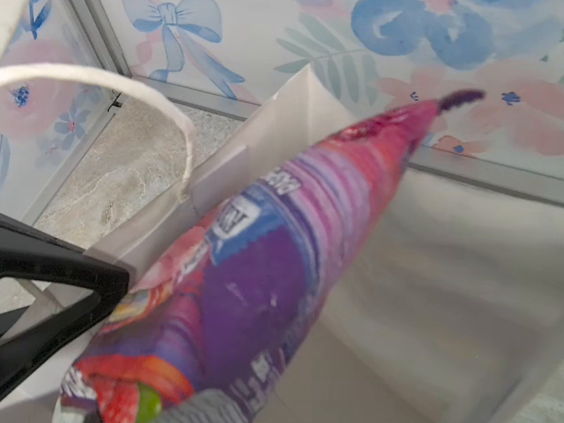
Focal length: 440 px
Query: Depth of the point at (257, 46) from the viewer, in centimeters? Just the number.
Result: 49.7
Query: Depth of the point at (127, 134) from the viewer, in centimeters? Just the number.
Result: 54.8
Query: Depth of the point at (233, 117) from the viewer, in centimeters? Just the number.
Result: 55.0
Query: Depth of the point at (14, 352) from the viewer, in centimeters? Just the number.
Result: 13.9
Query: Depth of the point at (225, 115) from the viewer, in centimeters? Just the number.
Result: 55.2
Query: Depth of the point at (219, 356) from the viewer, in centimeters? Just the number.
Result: 9.3
